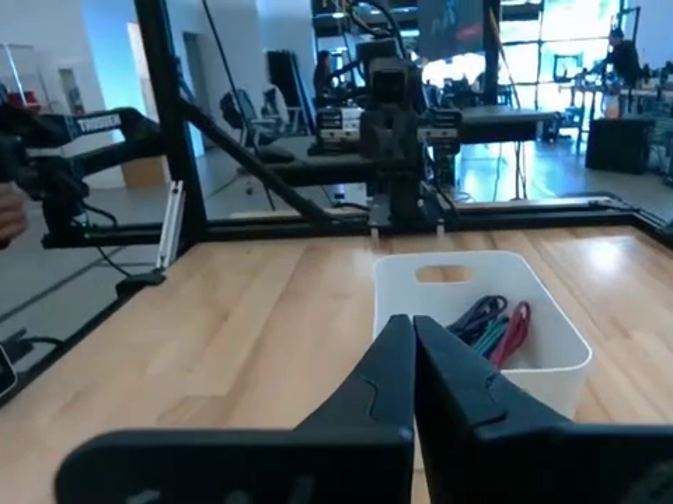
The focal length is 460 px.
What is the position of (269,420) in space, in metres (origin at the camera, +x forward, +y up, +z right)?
(0.360, -0.132, -0.051)

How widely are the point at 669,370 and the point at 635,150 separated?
5049 millimetres

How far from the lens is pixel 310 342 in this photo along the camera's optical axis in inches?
18.20

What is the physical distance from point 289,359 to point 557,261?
387mm

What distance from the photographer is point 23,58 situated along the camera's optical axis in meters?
3.876

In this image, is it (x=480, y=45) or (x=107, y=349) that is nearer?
(x=107, y=349)

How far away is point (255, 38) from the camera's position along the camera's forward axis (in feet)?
14.344

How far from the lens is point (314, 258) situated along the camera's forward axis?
679 millimetres

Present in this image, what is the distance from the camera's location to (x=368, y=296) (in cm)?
54.5

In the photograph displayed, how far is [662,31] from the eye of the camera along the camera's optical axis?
3932mm

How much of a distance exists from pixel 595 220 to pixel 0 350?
2.567ft

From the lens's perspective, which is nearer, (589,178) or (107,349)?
(107,349)

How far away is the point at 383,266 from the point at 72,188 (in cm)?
61.6

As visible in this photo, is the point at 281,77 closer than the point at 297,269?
No

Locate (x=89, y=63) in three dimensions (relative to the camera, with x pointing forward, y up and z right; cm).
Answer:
(405.8, 161.4, -210.7)

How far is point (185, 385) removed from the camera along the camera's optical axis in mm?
414

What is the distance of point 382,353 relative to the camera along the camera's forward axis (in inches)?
3.24
